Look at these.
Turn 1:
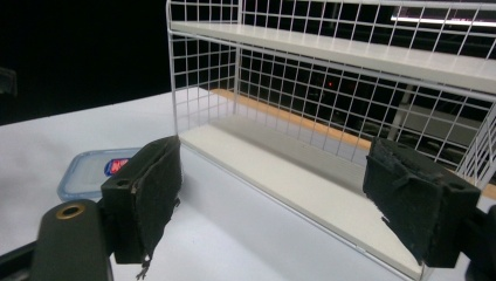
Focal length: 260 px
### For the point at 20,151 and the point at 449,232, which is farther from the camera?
The point at 20,151.

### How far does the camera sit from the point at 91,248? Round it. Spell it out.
Five centimetres.

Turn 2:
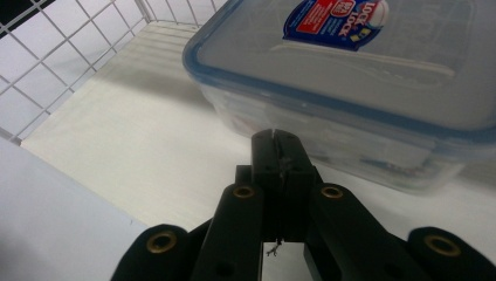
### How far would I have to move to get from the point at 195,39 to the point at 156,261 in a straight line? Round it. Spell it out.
Ten centimetres.

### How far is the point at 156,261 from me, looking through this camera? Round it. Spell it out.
Five centimetres.

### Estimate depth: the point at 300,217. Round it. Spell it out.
Eight centimetres.

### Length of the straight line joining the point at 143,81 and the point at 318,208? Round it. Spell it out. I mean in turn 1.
Seventy-two centimetres.

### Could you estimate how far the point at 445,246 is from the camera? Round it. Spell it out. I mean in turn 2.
Five centimetres.

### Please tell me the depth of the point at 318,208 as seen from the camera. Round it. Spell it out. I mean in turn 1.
Thirty-two centimetres.

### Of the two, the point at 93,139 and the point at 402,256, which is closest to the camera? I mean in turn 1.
The point at 402,256.

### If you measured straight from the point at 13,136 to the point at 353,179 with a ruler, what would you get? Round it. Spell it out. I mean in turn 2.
Twenty-three centimetres.

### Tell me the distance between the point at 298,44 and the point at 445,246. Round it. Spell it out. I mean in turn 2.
Eight centimetres.

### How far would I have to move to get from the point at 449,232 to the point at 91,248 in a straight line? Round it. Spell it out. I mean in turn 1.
Eight centimetres.

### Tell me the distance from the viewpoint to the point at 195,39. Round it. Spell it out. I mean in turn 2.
Twelve centimetres.

